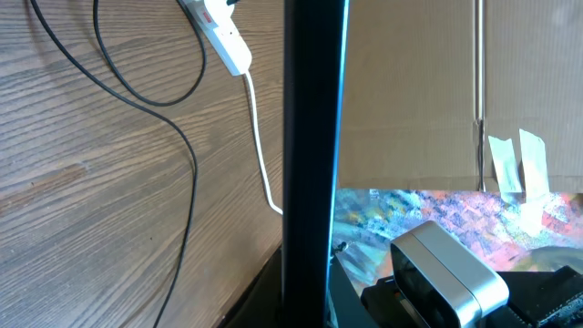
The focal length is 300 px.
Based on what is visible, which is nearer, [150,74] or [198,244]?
[150,74]

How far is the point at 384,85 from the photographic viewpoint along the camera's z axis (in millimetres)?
881

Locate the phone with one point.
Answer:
[313,137]

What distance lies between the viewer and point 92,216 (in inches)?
14.07

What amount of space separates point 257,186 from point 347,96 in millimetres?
468

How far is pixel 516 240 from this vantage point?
0.921 metres

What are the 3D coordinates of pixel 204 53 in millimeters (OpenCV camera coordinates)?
(-155, -196, 522)

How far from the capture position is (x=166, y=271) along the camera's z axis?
0.444 m

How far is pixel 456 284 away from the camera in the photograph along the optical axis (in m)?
0.114

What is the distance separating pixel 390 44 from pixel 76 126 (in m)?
0.778

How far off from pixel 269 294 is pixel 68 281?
379 mm

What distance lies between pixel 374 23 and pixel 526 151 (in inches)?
21.43

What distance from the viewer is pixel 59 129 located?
0.330 meters

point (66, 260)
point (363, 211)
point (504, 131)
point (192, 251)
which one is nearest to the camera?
point (66, 260)

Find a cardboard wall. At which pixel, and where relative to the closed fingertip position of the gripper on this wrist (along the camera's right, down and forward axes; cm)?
(411,91), offset (34.6, -24.5, 76.3)

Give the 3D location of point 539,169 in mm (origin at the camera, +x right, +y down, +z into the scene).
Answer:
(676, 13, 800)

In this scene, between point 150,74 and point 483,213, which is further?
point 483,213

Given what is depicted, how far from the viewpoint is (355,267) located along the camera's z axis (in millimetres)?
1234

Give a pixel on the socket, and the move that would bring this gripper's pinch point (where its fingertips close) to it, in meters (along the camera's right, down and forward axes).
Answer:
(219,33), offset (-0.129, -0.265, 0.426)

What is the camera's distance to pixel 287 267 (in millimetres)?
64
